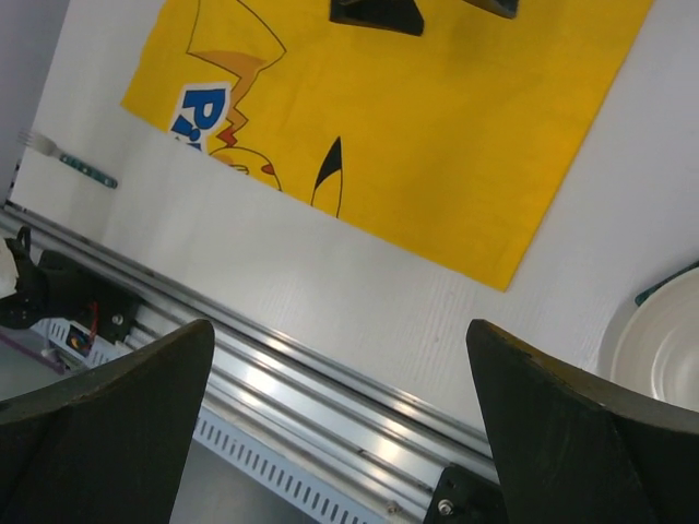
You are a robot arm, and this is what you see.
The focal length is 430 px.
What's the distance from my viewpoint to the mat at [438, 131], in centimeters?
Around 41.0 centimeters.

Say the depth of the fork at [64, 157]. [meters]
It's roughly 0.613 meters from the lens.

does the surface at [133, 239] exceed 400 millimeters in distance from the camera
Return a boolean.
True

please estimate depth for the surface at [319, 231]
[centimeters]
It's roughly 45.2 centimeters from the lens.

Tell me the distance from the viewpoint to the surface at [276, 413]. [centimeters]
That's 45.3 centimeters.

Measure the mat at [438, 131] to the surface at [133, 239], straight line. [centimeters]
Close to 40.7 centimeters.

